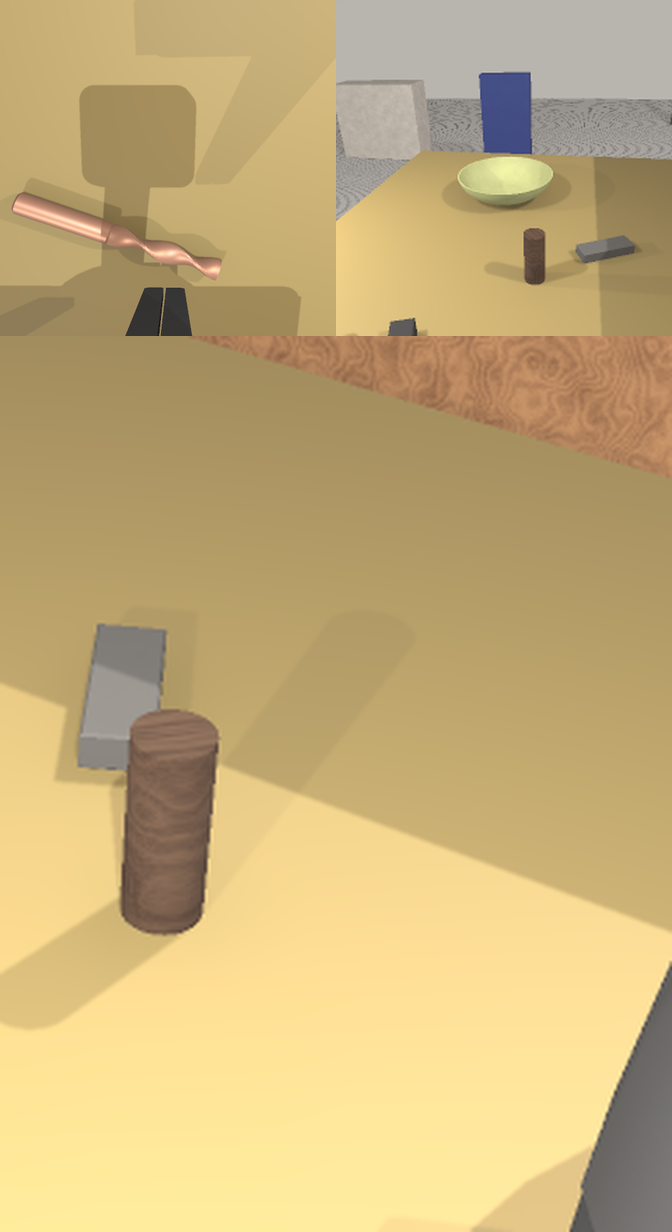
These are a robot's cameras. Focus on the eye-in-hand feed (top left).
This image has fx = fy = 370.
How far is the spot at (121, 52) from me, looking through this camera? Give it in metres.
Its depth is about 0.153 m.
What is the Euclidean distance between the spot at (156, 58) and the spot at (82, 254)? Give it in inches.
I get 3.8 in.
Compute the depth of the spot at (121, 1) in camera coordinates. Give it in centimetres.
Roughly 14.7 cm.
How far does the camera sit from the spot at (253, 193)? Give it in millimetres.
Close to 169 mm.
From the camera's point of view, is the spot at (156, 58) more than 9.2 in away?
no
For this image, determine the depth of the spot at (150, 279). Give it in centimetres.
Somewhere near 18.4 cm.
